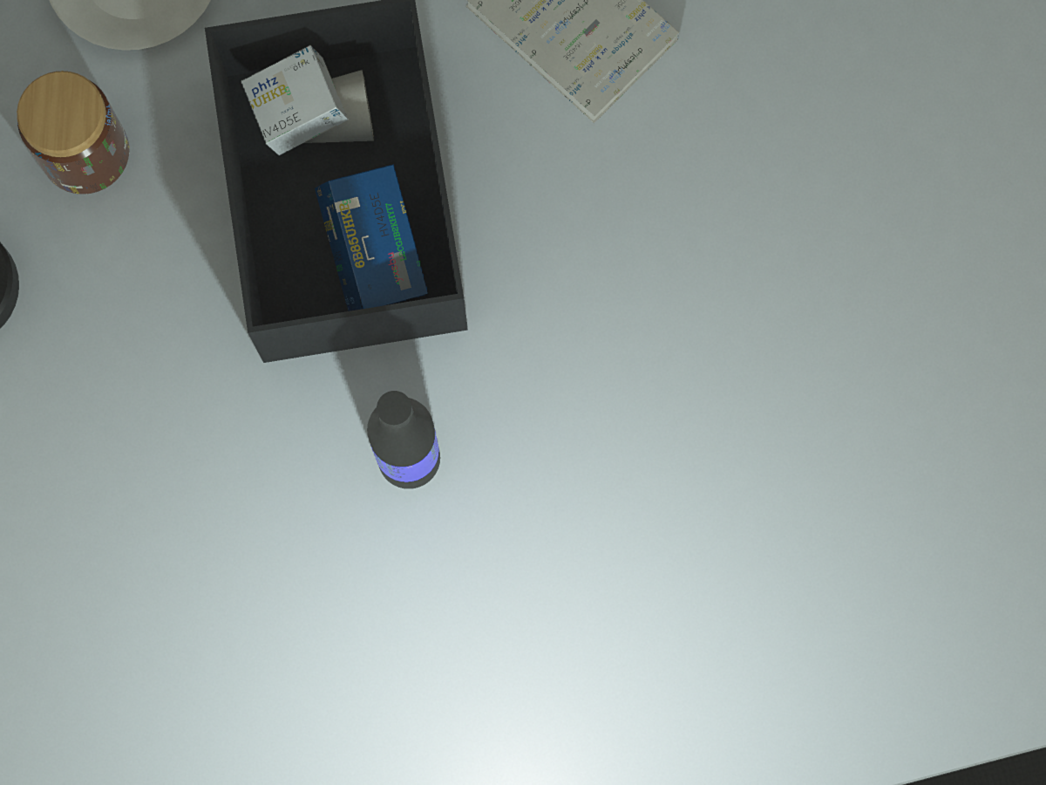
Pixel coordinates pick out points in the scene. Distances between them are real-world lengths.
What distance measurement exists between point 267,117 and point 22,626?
532 mm

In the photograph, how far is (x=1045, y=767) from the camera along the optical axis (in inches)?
115.60

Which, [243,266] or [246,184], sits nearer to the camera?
[243,266]

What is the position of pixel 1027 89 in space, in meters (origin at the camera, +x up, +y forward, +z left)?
(0.300, 2.164, -0.500)

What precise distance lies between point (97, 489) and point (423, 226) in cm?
40.4

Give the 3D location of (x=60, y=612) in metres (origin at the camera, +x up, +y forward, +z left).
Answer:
(-0.207, 2.057, 0.436)

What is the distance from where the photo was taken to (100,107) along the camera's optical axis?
80.15 inches

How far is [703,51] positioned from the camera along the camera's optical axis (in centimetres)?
217.4

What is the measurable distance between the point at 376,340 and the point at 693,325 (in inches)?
12.09

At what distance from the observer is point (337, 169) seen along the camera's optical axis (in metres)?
2.146

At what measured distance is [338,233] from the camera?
204.3 centimetres

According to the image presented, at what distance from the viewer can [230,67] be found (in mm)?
2147

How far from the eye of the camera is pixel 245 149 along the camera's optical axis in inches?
84.69

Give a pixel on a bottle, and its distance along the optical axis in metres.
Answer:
(404, 440), 1.915 metres

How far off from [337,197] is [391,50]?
0.222 m

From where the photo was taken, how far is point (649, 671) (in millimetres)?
2042

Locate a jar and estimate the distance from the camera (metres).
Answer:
(72, 132), 2.031 metres
